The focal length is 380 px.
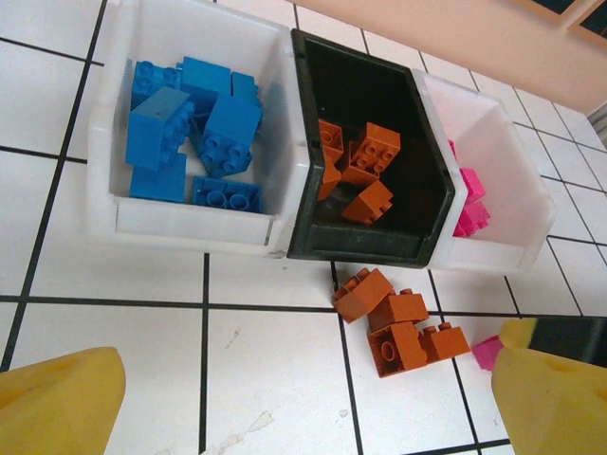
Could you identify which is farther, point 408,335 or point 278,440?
point 408,335

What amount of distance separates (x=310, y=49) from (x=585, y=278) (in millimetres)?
407

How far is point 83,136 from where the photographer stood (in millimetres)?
267

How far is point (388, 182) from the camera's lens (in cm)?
34.2

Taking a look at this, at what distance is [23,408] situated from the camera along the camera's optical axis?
64 mm

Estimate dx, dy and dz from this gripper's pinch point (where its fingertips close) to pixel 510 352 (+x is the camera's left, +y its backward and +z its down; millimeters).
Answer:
(-48, 6, -5)

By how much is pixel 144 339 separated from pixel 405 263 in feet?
0.62

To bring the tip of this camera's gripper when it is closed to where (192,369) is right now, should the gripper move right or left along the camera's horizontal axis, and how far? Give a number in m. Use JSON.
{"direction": "left", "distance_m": 0.067}

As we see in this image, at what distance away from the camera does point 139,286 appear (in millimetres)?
233

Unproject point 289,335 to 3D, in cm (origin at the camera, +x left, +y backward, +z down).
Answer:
(0.8, -25.7, 7.2)

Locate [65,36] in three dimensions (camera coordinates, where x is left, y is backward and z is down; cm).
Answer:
(19.3, -30.3, -15.8)

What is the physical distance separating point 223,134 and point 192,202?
0.185 feet

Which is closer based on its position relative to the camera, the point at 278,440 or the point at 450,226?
the point at 278,440

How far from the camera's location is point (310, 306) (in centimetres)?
27.4

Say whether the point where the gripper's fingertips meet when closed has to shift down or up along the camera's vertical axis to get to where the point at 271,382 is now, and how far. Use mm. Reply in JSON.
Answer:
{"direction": "down", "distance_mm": 63}

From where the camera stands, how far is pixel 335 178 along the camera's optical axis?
29.9 cm

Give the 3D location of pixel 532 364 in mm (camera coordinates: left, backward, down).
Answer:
(-49, -79, 29)

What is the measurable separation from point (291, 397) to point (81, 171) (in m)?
0.21

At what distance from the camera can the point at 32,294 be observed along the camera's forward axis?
0.21 meters

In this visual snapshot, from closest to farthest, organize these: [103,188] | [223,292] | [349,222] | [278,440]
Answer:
[103,188], [278,440], [223,292], [349,222]

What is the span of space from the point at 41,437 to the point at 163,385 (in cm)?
15.7

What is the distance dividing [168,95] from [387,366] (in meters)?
0.24

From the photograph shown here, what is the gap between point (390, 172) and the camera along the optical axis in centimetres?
34.0

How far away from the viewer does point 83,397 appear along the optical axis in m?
0.08

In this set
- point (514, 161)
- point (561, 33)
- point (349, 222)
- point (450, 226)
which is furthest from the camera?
point (561, 33)

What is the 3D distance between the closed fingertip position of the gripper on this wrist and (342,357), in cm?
18.2

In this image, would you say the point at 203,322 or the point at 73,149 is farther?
the point at 73,149
